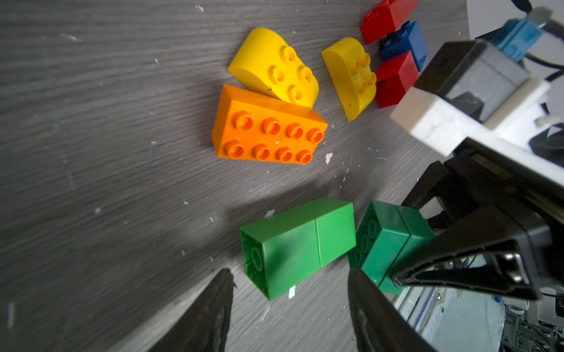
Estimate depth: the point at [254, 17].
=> It's roughly 13.1 cm from the lens.
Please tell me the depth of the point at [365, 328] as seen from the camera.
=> The camera is 8.0 cm from the point at [365, 328].
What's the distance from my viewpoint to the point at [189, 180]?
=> It's 10.9 cm away.
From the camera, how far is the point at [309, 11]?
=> It's about 15.9 cm away.
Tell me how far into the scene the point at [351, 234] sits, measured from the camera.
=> Approximately 14.4 cm.
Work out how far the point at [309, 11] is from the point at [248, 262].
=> About 18.2 cm apart.
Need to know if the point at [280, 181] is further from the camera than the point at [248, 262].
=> yep
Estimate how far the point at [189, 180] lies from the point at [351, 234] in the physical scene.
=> Looks like 11.3 cm.
